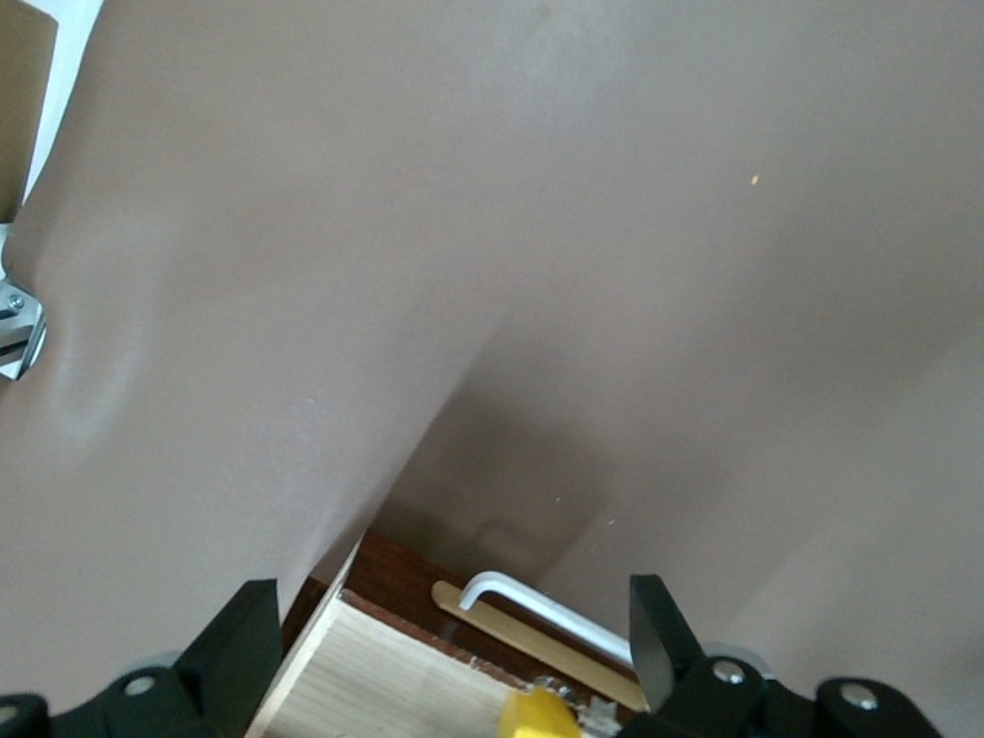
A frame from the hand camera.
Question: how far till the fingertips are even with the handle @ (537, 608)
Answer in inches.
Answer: 9.0 in

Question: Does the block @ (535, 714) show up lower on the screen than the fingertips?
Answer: yes

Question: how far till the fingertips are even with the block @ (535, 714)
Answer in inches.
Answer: 9.3 in

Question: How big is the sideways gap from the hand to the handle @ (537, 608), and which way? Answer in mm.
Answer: 42 mm to the right

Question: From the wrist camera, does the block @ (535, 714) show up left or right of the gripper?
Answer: right

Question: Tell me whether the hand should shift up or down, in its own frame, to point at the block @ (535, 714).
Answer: down

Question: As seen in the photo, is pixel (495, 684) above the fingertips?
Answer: no

